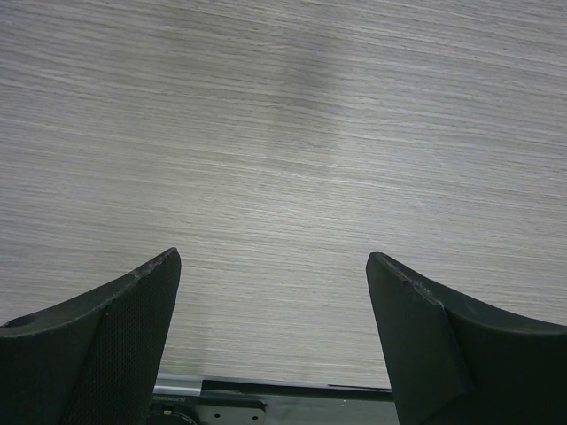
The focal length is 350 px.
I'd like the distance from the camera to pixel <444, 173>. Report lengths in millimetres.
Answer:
270 millimetres
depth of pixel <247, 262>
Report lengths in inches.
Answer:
11.6 inches
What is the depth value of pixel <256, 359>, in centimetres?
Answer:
34.4 centimetres
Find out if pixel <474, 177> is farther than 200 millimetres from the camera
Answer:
yep
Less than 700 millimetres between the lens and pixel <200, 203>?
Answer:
yep
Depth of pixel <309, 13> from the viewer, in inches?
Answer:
8.6 inches
